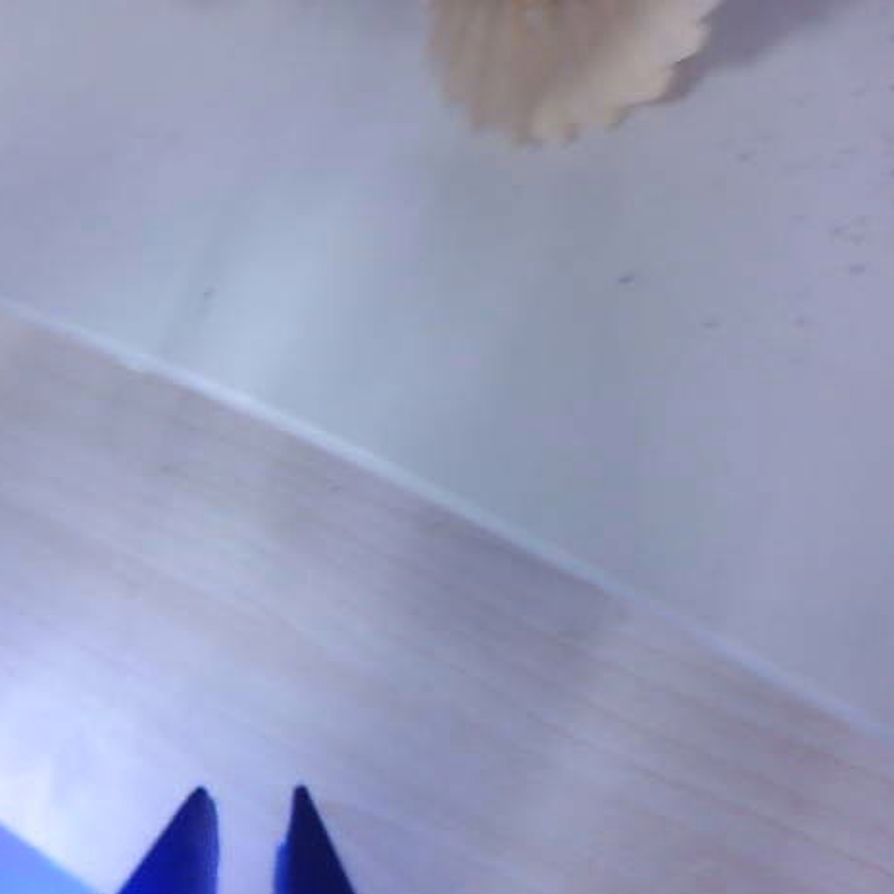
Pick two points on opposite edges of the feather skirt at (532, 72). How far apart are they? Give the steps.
Physical span ≈ 5.6 cm
Edge pixels: (437, 72), (675, 72)
Apparent span = 675 − 437 = 238 px
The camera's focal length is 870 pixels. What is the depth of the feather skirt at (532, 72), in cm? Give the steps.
Distance = focal length × physical span / apparent span = 870 × 5.6 / 238 = 20.5 cm
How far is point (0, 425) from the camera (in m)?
0.332
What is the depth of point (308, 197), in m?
0.237
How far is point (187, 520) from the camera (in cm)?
29.3
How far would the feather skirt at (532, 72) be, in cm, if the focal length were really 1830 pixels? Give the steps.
Distance = focal length × physical span / apparent span = 1830 × 5.6 / 238 = 43.1 cm
